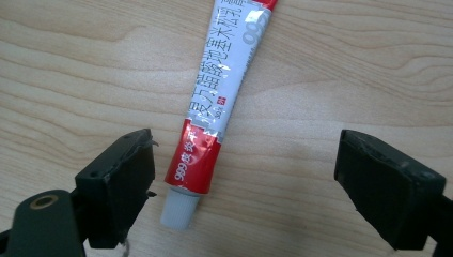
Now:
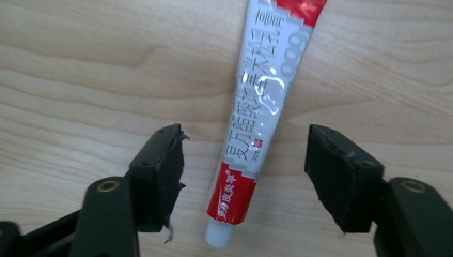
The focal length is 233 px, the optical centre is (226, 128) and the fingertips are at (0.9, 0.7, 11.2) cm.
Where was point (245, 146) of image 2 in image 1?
[208, 102]
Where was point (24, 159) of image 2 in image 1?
out of view
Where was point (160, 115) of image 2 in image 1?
[132, 86]
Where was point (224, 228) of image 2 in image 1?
[184, 199]
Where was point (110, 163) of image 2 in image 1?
[71, 134]
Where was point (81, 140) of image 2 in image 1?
[48, 109]
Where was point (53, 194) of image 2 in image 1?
[2, 170]
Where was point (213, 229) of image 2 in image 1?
[170, 202]
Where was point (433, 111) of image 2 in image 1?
[395, 93]
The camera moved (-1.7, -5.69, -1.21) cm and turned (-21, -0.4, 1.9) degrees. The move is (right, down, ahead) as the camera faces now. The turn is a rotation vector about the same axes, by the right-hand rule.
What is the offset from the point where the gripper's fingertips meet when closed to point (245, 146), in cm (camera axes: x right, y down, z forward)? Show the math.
Same point in image 1: (208, 102)
Lens distortion: small
Corrected for the turn = (208, 102) rotated by (21, 0.4, -1.9) degrees = (205, 8)
Disparity in y = 8 - 146 = -138 px
Pixels from centre = 8 - 128 = -120 px
Depth = (focal length * move down - pixels from centre * move ahead) / disparity = (233 * (-5.69) - (-120) * (-1.21)) / (-138) = (-1325.77 - 145.2) / (-138) = -1470.97 / (-138) = 10.7 cm
Right of the camera = (x - centre x) * depth / focal length = (245 - 226) * 10.7 / 233 = 0.9 cm
Down from the camera = (y - centre y) * depth / focal length = (146 - 128) * 10.7 / 233 = 0.8 cm
From the fingertips = (right, down, depth) - fingertips = (0.9, 0.8, 10.7) - (0.9, 0.7, 11.2) = (0.0, 0.1, -0.5) cm
Between the fingers? yes
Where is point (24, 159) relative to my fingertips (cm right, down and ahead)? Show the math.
Same point in image 1: out of view, so can't triangulate
Estimated depth: about 12.6 cm
Right of the camera = (x - centre x) * depth / focal length = (24 - 226) * 12.6 / 233 = -10.9 cm
Down from the camera = (y - centre y) * depth / focal length = (159 - 128) * 12.6 / 233 = 1.7 cm
From the fingertips = (right, down, depth) - fingertips = (-10.9, 1.7, 12.6) - (0.9, 0.7, 11.2) = (-11.8, 1.0, 1.4) cm
Between the fingers? no
